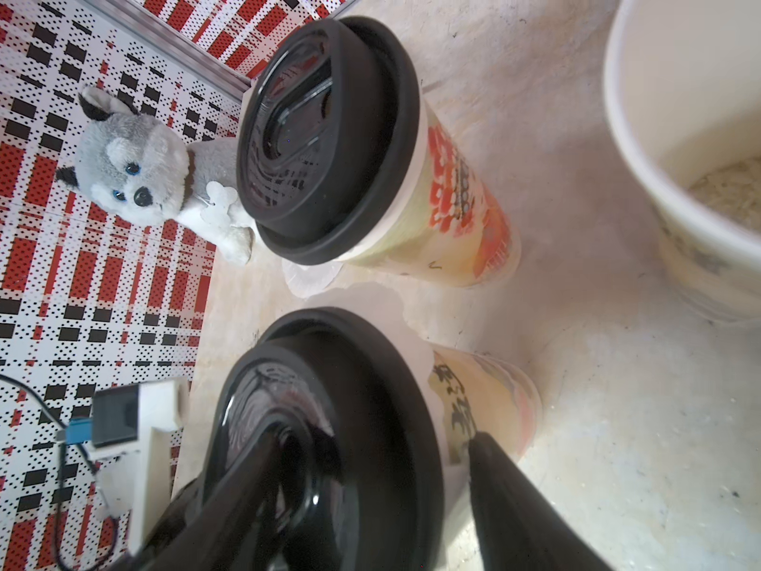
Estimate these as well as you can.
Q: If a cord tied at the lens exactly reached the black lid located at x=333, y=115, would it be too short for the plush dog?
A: Yes
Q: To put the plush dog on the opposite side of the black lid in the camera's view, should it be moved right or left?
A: Right
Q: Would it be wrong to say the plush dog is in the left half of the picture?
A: No
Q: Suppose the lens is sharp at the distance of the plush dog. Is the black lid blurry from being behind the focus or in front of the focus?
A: In front of the focus
